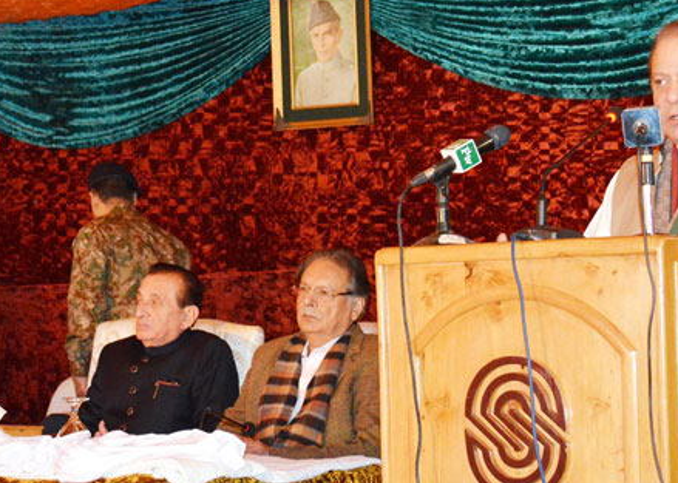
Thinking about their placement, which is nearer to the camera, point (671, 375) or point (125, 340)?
point (671, 375)

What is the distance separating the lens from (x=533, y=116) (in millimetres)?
5403

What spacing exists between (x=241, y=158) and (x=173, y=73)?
0.58 meters

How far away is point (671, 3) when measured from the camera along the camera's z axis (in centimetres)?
485

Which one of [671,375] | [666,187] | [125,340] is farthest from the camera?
[125,340]

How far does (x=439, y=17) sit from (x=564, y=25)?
646mm

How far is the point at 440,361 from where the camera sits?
202 centimetres

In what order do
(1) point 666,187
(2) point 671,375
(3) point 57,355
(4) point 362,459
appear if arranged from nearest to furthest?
(2) point 671,375, (1) point 666,187, (4) point 362,459, (3) point 57,355

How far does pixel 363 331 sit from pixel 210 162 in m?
2.76

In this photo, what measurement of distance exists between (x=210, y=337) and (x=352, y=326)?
602 mm

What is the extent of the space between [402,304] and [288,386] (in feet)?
5.23

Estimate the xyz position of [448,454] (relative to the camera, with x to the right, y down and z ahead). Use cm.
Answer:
(19, 38, 200)

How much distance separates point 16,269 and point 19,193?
46cm

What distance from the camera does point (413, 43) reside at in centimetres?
555

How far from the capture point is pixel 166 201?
254 inches

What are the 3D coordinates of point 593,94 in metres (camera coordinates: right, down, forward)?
(1.13, -0.65, 5.02)

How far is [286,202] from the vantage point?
610 centimetres

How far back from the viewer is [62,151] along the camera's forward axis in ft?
22.2

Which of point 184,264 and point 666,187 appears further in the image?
point 184,264

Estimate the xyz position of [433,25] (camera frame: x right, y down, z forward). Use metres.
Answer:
(0.45, -1.04, 5.50)

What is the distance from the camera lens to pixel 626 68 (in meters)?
4.95

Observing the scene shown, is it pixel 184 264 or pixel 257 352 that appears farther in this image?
pixel 184 264

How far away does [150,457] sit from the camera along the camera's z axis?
9.23ft
